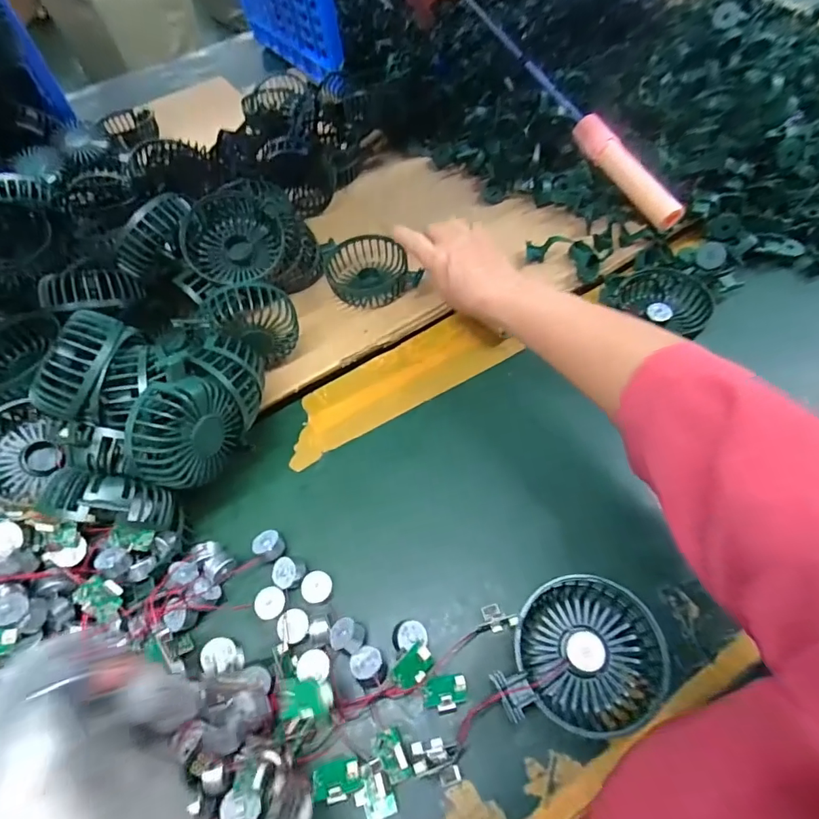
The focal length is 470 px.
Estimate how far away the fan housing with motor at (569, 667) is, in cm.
31.1
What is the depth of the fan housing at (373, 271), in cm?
51.9
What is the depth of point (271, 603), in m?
0.349
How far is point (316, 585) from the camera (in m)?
0.357
